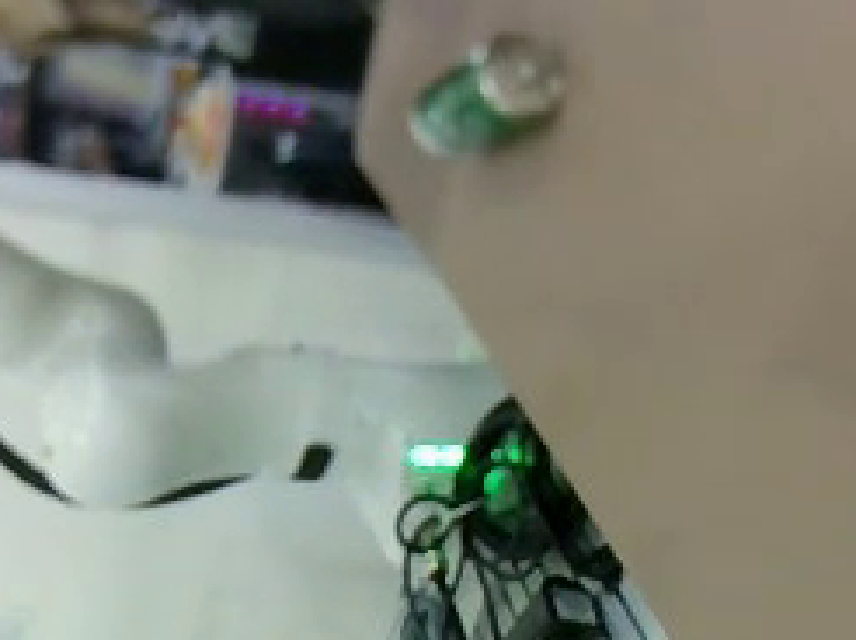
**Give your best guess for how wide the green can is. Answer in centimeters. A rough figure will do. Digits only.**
6

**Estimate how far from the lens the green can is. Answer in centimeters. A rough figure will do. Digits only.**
69

